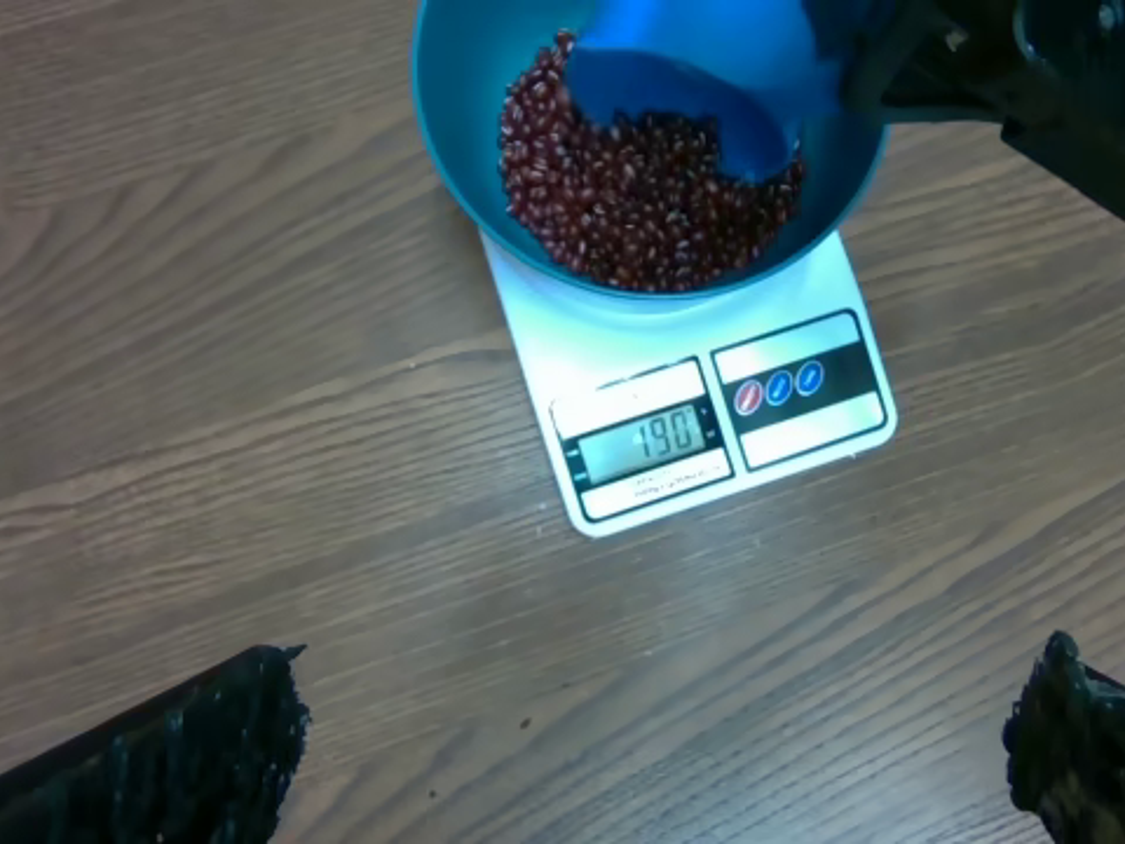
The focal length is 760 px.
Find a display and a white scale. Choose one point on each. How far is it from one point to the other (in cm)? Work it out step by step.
Display: pixel (657, 437), depth ≈ 33.4 cm
White scale: pixel (708, 395), depth ≈ 33.6 cm
Difference across the image ≈ 2.9 cm
Depth difference = 33.6 - 33.4 = 0.2 cm
Total distance = √(difference across the image² + depth difference²) = √(2.9² + 0.2²) = 2.9 cm
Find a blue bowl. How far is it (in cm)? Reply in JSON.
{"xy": [479, 36], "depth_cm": 29.1}
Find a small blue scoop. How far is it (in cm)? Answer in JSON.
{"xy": [720, 59], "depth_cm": 23.2}
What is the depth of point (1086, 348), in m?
0.37
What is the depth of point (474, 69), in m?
0.29
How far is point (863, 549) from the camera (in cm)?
35.2
